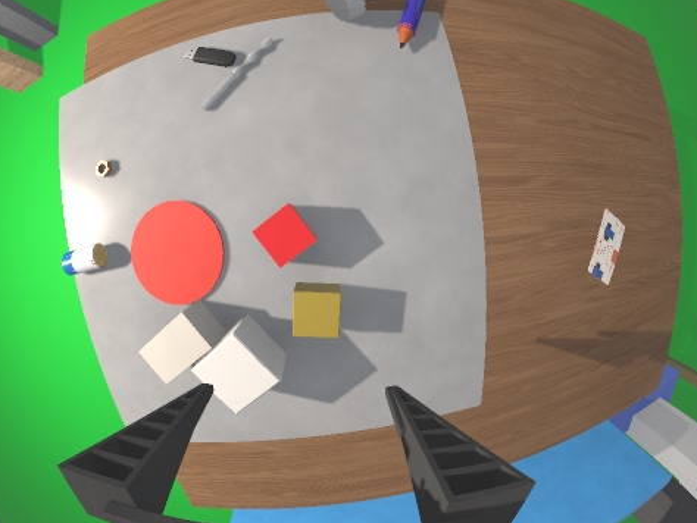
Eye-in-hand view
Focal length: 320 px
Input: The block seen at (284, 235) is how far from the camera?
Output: 0.244 m
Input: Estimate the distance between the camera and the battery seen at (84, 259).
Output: 0.236 m
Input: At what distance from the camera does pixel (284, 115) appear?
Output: 0.265 m
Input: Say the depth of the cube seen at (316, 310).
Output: 0.252 m
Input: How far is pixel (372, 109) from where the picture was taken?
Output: 0.272 m
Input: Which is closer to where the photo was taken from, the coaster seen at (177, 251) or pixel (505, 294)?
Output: The coaster seen at (177, 251)
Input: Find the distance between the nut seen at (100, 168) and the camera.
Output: 0.246 m
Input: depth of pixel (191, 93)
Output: 0.252 m
